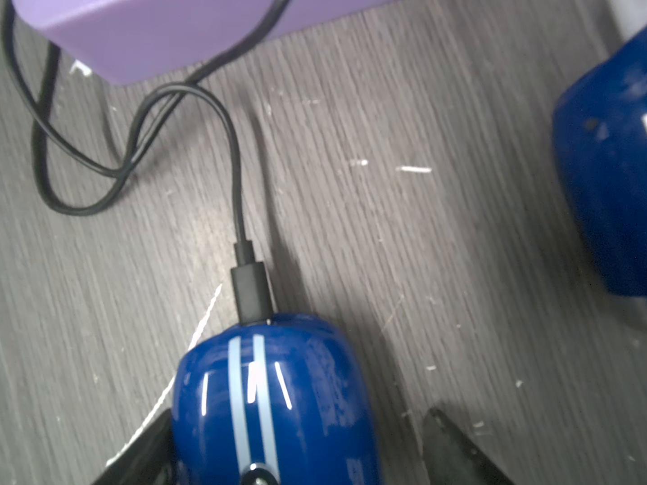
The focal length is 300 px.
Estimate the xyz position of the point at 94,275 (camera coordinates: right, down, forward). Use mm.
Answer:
(-87, 12, 111)

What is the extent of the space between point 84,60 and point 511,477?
0.178 meters

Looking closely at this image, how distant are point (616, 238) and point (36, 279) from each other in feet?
0.609

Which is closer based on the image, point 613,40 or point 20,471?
point 613,40

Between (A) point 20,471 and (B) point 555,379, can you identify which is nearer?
(B) point 555,379

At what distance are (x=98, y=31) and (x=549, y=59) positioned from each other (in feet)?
0.429

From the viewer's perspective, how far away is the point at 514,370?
9.3cm

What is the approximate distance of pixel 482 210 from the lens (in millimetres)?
95

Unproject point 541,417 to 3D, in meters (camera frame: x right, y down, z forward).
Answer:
(0.065, 0.049, 0.092)

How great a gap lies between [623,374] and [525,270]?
0.125 ft

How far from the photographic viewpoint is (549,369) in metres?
0.092

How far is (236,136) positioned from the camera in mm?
100

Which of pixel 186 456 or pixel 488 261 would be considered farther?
pixel 488 261

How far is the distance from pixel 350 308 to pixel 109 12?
0.103 meters

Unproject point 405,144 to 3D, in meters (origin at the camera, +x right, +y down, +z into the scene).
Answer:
(0.026, -0.029, 0.098)

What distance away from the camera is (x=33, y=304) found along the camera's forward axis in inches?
4.49

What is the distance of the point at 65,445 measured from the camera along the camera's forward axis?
111 millimetres

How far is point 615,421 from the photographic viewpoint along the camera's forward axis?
0.089 metres

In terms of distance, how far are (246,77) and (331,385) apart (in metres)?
0.096

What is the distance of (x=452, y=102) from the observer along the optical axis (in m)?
0.097

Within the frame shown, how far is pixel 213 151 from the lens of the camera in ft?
0.348
